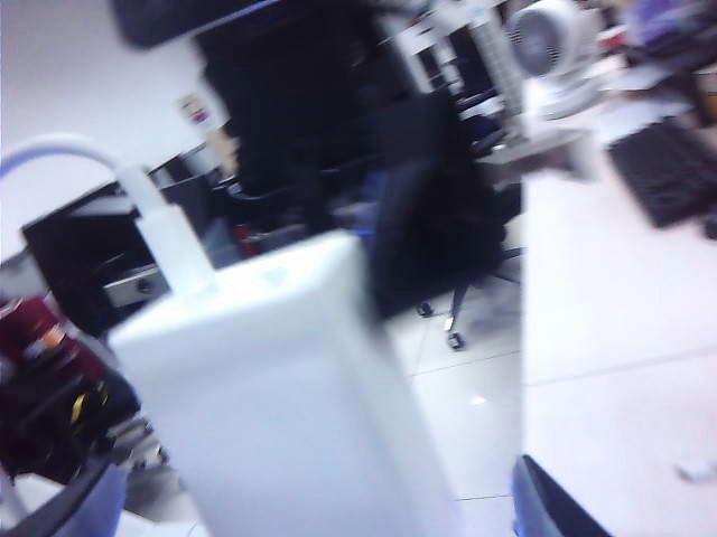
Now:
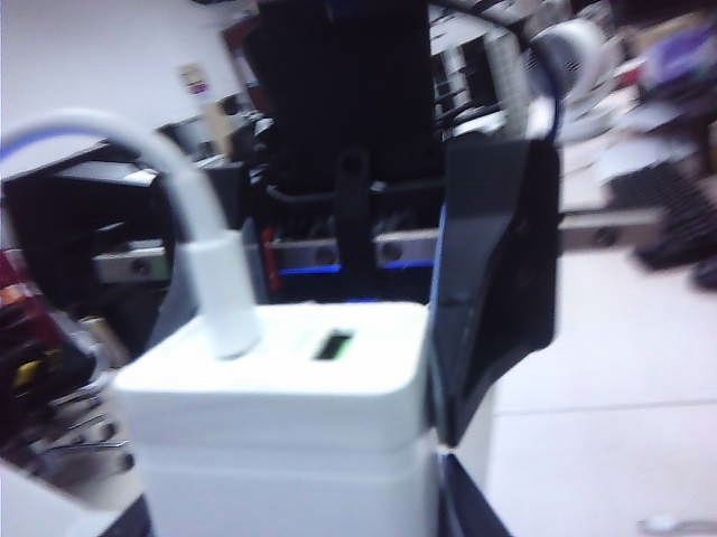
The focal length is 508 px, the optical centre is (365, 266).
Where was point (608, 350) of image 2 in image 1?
[626, 309]
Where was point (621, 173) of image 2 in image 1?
[618, 137]
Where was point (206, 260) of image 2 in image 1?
moved
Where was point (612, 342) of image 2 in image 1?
[628, 301]
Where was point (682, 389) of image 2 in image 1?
[702, 336]
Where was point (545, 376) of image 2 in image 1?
[566, 343]
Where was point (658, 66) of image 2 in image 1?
[638, 26]
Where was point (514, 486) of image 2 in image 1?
[549, 450]
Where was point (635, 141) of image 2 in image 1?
[629, 104]
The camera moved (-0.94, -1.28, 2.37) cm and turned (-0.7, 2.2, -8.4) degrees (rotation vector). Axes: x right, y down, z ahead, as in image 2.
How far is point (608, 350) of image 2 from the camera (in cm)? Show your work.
Same point in image 1: (626, 309)
Lens distortion: small
Without the rotation = (626, 309) rotated by (0.7, -2.2, 8.4) degrees = (593, 338)
Shift in x = 593 - 608 = -15 px
Pixels from centre = 593 - 365 = 228 px
Depth = (focal length · move right - pixels from centre · move ahead) / shift = (508 · (-0.94) - 228 · 2.37) / (-15) = (-477.52 - 540.36) / (-15) = -1017.88 / (-15) = 67.9 cm
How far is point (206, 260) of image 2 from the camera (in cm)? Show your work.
Same point in image 1: it moved, so can't triangulate
Estimated depth ≈ 7.4 cm
